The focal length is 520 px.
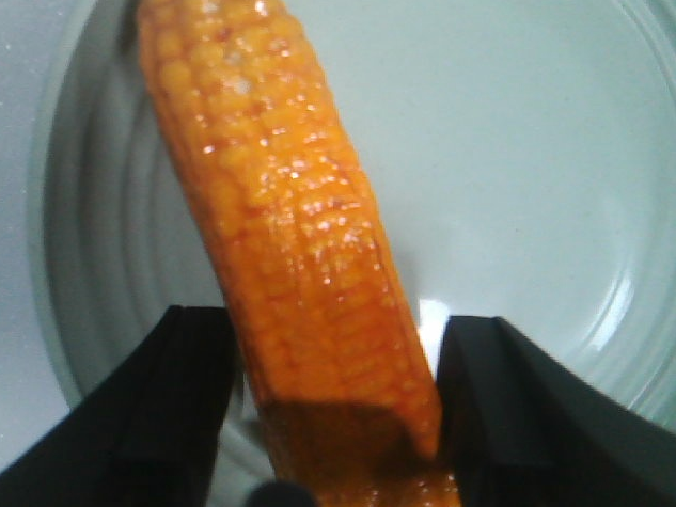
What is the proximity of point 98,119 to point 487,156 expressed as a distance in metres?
0.100

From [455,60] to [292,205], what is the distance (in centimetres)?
7.5

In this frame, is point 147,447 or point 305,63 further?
point 305,63

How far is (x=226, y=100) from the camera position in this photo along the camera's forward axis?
0.306ft

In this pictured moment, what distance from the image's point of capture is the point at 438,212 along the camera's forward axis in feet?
0.478

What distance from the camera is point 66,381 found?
0.118m

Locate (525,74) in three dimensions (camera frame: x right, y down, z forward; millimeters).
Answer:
(52, -50, 145)

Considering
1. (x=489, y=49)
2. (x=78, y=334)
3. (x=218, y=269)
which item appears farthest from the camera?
(x=489, y=49)

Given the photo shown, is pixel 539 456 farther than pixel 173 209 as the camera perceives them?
No

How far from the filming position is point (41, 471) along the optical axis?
2.77 inches

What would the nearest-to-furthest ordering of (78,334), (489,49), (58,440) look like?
(58,440), (78,334), (489,49)

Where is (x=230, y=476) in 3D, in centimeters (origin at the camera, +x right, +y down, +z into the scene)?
(-2.8, 5.8, 14.0)

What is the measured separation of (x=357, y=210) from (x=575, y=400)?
4.7cm

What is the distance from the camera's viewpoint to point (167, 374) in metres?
0.089

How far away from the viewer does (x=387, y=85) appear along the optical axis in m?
0.137

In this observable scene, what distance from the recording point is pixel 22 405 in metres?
0.129

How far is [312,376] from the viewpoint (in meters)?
0.096

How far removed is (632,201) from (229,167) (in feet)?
0.414

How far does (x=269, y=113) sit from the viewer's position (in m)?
0.095

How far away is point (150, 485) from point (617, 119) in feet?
0.497

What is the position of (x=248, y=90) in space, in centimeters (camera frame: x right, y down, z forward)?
(-1.6, -3.0, 9.4)

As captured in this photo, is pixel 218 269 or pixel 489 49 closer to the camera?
pixel 218 269

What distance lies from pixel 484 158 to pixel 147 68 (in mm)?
92
